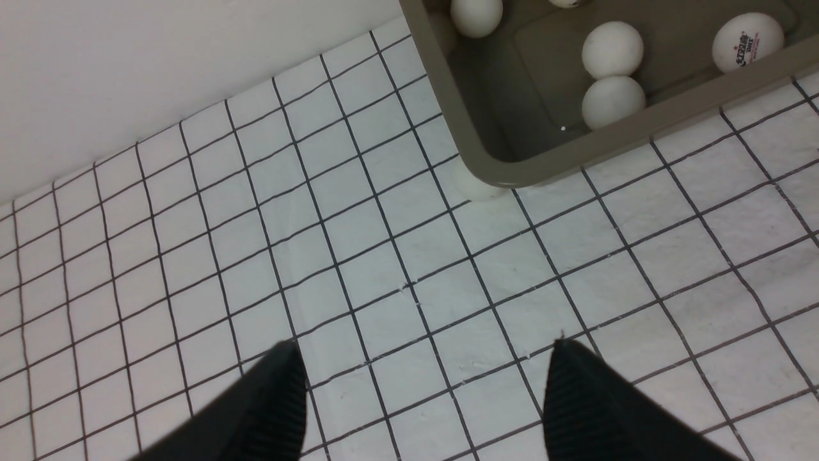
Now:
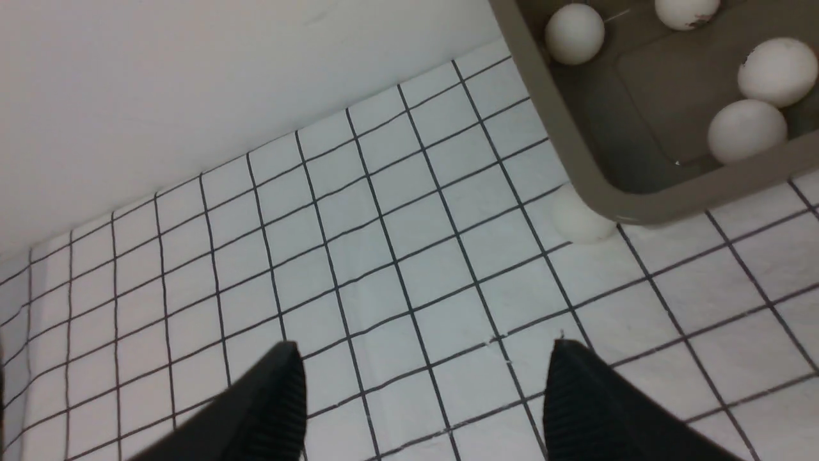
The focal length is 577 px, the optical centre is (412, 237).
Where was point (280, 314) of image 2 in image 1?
[219, 272]
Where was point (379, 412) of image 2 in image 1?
[310, 352]
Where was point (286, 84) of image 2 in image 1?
[212, 57]
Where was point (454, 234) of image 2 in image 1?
[373, 195]
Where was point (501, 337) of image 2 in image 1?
[413, 283]
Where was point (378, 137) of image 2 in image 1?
[303, 105]
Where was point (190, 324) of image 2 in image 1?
[137, 285]
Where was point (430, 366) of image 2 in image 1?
[352, 311]
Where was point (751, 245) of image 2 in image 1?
[616, 198]
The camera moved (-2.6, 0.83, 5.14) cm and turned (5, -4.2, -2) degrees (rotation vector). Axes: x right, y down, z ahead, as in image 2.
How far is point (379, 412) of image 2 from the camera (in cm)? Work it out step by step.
Same point in image 1: (310, 352)
Lens distortion: small
With the camera's turn undone = (310, 352) rotated by (-5, 4.2, 2) degrees = (347, 401)
Parallax in x = 347 - 379 = -32 px
Pixels from centre = 347 - 412 = -65 px
Depth = (focal length × move right - pixels from centre × move ahead) / parallax = (577 × (-2.6) - (-65) × 5.14) / (-32) = (-1500.2 - (-334.1)) / (-32) = -1166.1 / (-32) = 36.4 cm
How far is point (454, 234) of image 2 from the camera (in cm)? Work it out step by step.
Same point in image 1: (373, 195)
Lens distortion: small
With the camera's turn undone = (373, 195) rotated by (-5, 4.2, 2) degrees = (416, 245)
Parallax in x = 416 - 454 = -38 px
Pixels from centre = 416 - 412 = 4 px
Depth = (focal length × move right - pixels from centre × move ahead) / parallax = (577 × (-2.6) - 4 × 5.14) / (-38) = (-1500.2 - 20.56) / (-38) = -1520.76 / (-38) = 40.0 cm
